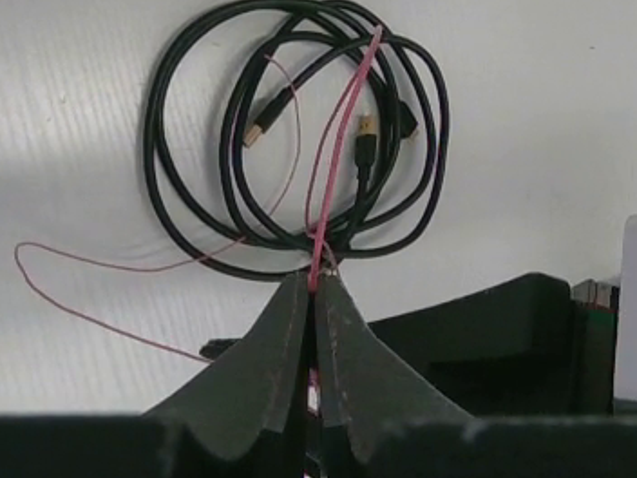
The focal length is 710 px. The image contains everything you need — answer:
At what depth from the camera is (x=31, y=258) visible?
352 millimetres

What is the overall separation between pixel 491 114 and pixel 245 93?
18.1 cm

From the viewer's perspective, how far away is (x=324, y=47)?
41.0 cm

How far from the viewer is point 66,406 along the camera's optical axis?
372mm

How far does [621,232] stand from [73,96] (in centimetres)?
42.5

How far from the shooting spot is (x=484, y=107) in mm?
470

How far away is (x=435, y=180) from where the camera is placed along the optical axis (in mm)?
452

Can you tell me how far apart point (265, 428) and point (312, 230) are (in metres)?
0.355

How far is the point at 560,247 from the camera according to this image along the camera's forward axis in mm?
529

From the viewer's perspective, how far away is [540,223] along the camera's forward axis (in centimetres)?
51.3

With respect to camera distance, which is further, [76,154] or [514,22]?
[514,22]

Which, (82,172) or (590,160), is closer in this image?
(82,172)

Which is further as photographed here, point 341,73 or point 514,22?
point 514,22

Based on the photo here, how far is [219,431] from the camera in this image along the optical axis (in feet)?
0.229

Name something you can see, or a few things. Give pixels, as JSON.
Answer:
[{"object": "thin red wire", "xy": [346, 113]}]

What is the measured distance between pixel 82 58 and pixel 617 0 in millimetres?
391

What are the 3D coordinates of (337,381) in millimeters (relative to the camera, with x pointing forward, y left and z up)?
(87, -2, -18)

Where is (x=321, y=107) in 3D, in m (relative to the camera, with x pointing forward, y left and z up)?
(0.415, 0.001, 0.077)
